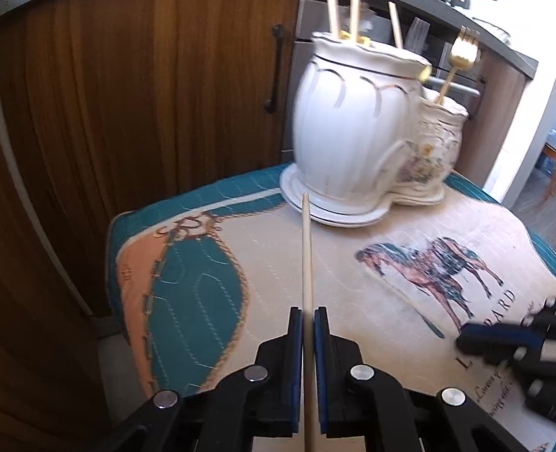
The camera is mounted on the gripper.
The straight-line distance between the surface at [61, 265] and the surface at [297, 130] is 0.518 meters.
From the viewpoint of this photo, the surface at [277, 306] is 0.183 meters away.
distance from the surface at [483, 313] to the surface at [229, 19] is roughly 0.467 meters
When the surface at [432, 320] and the surface at [297, 220] are compared by distance to the camera, the closer is the surface at [432, 320].
Of the surface at [297, 130] and the surface at [229, 19], the one with the larger depth is the surface at [229, 19].
The distance between the camera and the surface at [61, 265] comes out to 0.445 meters.
The surface at [483, 313] lies at roughly 0.184 meters from the camera.
